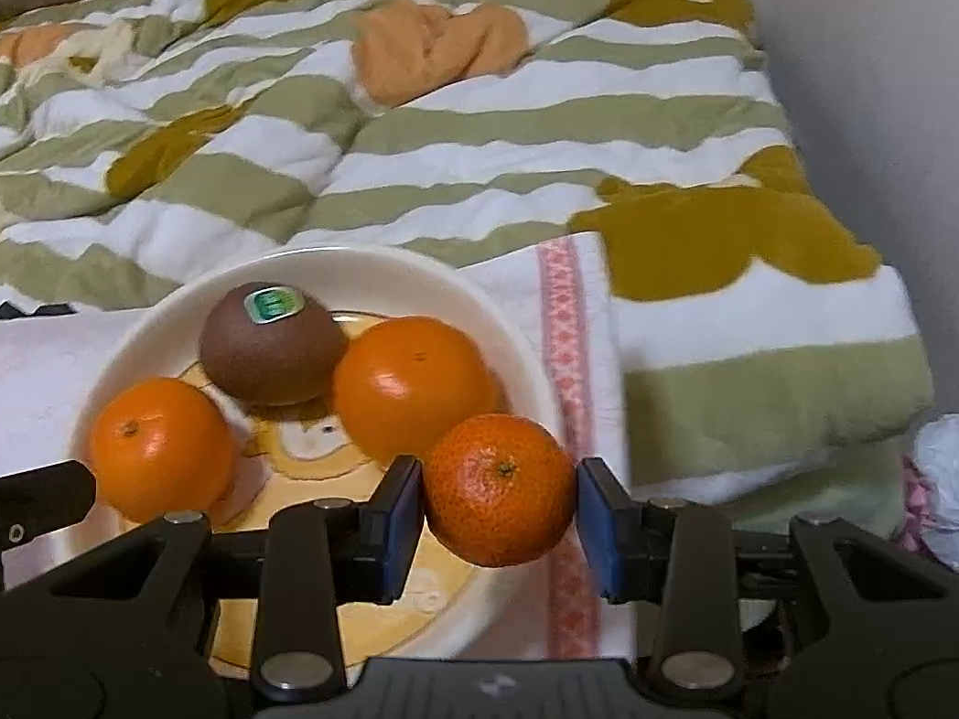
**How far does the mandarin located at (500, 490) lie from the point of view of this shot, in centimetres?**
12.6

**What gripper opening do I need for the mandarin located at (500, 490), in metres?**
0.029

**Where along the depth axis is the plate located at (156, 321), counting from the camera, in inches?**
11.0

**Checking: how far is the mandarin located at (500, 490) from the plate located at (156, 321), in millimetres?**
218

